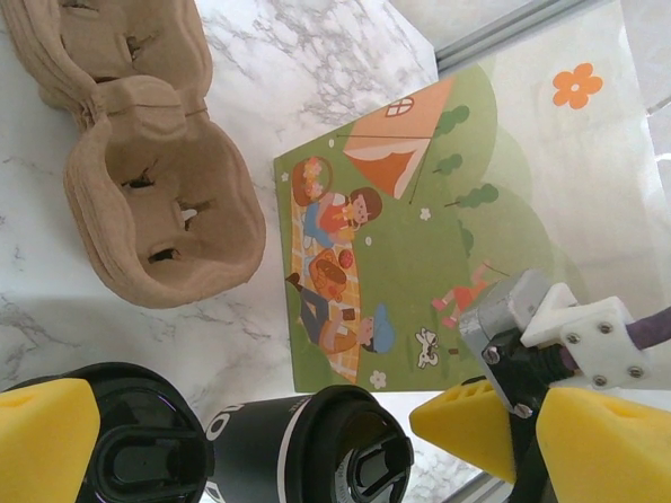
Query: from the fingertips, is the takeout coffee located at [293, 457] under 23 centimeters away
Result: Yep.
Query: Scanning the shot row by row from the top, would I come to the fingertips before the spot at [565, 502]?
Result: Yep.
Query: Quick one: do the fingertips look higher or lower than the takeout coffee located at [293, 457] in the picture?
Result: Higher.
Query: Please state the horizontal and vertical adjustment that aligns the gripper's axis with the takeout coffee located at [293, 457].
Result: Left 1.2 centimeters and down 11.4 centimeters.
